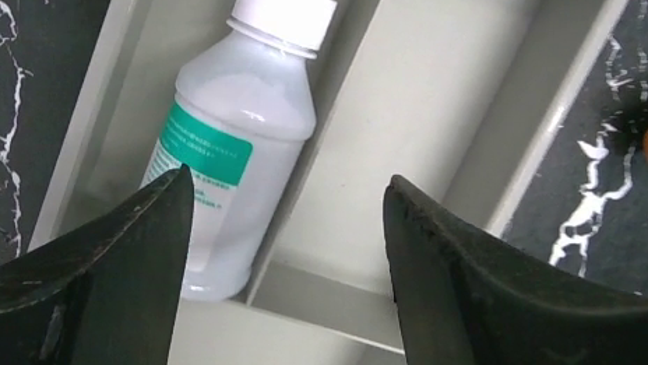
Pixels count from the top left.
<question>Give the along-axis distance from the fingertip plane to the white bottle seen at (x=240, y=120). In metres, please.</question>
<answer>0.016 m</answer>
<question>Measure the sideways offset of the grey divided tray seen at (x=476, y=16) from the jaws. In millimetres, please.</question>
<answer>right by 68 mm</answer>
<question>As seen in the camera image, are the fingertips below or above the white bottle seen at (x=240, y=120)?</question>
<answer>below</answer>
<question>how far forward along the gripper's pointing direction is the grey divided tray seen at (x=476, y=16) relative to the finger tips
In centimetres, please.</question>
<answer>7.3 cm</answer>
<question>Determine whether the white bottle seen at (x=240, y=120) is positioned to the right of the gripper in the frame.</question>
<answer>no</answer>
